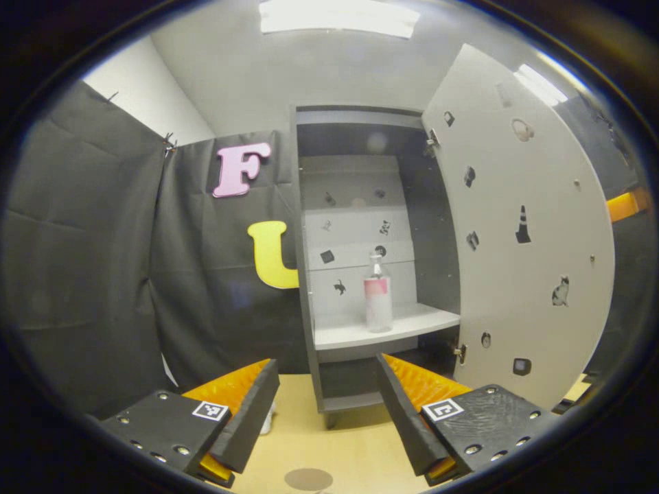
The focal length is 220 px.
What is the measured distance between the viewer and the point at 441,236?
0.562 metres

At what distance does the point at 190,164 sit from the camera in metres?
0.944

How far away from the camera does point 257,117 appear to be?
2.120 m

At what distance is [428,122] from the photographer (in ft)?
1.602

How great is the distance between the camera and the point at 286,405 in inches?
22.30

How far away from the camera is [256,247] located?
34.94 inches

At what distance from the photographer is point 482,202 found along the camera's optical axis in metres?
0.364

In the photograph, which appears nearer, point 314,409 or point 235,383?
point 235,383

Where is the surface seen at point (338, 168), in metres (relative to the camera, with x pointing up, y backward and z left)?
(0.339, -0.785, -0.033)

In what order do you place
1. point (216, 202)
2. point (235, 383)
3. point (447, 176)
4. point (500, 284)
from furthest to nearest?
1. point (216, 202)
2. point (447, 176)
3. point (500, 284)
4. point (235, 383)

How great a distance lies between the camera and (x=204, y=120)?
1.930m

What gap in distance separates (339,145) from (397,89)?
1953 millimetres

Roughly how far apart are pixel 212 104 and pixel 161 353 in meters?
2.666

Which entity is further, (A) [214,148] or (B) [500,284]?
(A) [214,148]

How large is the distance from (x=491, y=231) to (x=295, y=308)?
765 mm

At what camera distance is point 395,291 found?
0.724 m

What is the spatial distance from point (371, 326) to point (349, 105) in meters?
0.663

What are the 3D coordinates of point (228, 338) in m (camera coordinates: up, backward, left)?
(-0.457, -0.813, 0.444)

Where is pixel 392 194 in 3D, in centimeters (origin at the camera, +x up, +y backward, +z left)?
(22.5, -78.3, -23.7)

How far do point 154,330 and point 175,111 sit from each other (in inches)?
84.08

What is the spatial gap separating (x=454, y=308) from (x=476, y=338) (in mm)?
137

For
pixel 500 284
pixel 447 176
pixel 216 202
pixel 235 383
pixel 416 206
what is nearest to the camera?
pixel 235 383

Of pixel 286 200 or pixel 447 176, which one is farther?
pixel 286 200
